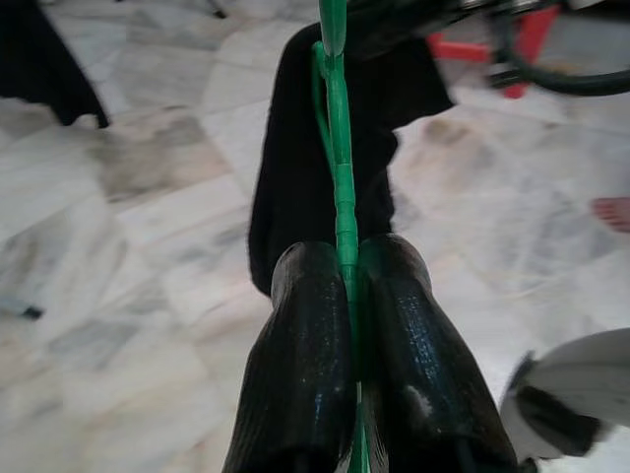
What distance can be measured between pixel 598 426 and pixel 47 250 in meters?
1.10

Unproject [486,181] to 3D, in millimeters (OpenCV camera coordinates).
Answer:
(437, -145, 1043)

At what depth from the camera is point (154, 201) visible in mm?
1018

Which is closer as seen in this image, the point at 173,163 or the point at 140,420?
the point at 140,420

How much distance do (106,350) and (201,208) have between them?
383 millimetres

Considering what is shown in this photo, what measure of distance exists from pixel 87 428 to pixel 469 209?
0.98 m

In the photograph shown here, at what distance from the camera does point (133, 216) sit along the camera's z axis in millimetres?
1000

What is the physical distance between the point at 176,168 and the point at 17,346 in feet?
1.77

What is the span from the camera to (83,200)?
102.9cm

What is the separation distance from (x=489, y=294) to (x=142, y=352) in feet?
2.54

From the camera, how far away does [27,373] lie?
0.84 meters

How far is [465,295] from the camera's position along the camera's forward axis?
0.91 metres

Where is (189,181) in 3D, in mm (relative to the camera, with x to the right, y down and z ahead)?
(-337, -144, 1041)

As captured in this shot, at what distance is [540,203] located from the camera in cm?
101.3

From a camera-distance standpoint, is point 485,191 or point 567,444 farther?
point 485,191

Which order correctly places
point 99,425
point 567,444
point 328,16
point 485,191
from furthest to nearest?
point 485,191 → point 99,425 → point 567,444 → point 328,16

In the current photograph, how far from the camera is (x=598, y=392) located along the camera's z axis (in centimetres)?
33.5

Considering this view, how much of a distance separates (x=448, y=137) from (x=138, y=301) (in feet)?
2.95

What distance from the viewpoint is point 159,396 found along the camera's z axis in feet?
2.68

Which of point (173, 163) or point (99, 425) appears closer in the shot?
point (99, 425)

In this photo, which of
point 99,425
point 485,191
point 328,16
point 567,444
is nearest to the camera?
point 328,16

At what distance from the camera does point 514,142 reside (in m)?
1.10

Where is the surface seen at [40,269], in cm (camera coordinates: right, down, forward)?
(-66.0, 7.6, 94.4)
